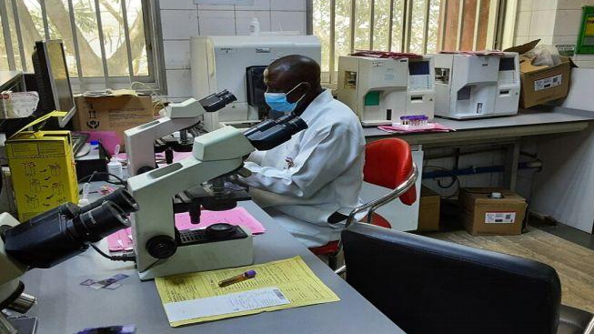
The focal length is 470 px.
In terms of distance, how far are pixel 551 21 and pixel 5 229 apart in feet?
12.4

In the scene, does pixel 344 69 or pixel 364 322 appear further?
pixel 344 69

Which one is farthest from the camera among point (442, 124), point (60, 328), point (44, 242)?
point (442, 124)

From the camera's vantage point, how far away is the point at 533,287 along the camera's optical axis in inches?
36.9

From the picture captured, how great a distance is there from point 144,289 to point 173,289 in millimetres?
67

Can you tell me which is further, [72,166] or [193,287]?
[72,166]

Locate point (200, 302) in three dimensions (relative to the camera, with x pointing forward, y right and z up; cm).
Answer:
(98, -20, -28)

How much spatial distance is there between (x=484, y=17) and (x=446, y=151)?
111 centimetres

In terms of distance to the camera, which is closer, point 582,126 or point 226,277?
point 226,277

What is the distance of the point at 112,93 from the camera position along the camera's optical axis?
8.07ft

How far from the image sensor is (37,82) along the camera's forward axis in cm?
177

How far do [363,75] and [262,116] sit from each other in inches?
26.7

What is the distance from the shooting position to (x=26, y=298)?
0.80 m

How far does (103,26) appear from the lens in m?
2.82

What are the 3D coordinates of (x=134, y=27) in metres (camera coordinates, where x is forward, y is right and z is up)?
(2.92, -1.04, 0.89)

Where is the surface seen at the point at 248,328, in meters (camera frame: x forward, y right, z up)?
(0.91, -0.09, -0.31)

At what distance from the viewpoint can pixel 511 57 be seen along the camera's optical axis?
316 centimetres

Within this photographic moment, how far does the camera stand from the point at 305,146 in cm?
177

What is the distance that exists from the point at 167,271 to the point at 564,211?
3264 millimetres

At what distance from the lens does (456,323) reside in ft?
3.60

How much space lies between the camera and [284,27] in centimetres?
315

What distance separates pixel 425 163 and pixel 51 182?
2.84m

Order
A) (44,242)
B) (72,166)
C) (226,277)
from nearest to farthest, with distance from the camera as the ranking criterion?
(44,242) → (226,277) → (72,166)
